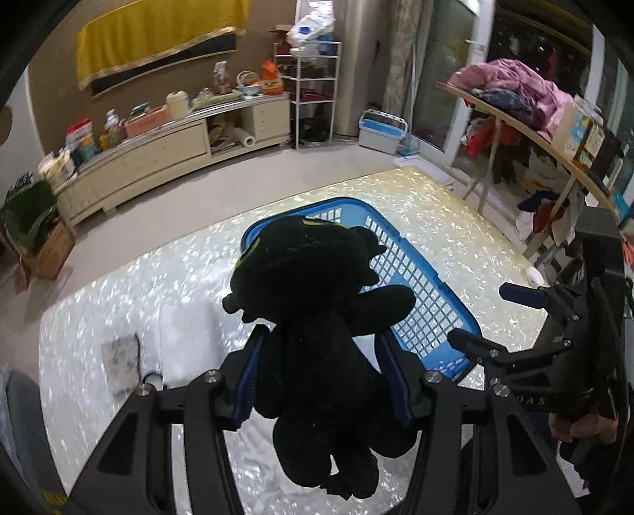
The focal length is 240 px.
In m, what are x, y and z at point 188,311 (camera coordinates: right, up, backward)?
(-0.184, -0.063, -0.298)

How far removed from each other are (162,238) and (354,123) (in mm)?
1540

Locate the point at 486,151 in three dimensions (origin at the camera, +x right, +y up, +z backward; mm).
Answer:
(624, 428, -680)

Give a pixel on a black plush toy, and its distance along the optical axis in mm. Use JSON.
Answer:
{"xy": [317, 317], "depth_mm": 92}

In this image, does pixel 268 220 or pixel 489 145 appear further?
pixel 489 145

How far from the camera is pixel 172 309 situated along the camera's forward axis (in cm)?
29.3

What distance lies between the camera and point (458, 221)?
519 mm

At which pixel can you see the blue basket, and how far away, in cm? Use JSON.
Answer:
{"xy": [419, 285], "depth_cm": 26.6}

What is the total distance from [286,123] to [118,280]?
148.1 centimetres

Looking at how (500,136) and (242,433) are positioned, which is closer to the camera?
(242,433)

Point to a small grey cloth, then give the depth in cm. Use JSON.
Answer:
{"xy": [121, 363], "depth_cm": 25.3}

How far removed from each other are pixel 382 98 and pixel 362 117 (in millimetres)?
280

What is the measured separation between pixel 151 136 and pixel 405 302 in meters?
1.476

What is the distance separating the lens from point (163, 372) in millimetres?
231

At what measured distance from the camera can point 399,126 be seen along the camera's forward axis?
1576 mm

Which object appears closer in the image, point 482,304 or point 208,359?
point 208,359

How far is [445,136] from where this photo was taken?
5.078 ft

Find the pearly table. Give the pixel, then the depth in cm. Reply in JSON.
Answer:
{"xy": [118, 285], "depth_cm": 34.6}

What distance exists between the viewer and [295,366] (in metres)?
0.088

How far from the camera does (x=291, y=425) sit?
0.080m

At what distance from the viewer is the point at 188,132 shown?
109.4 cm
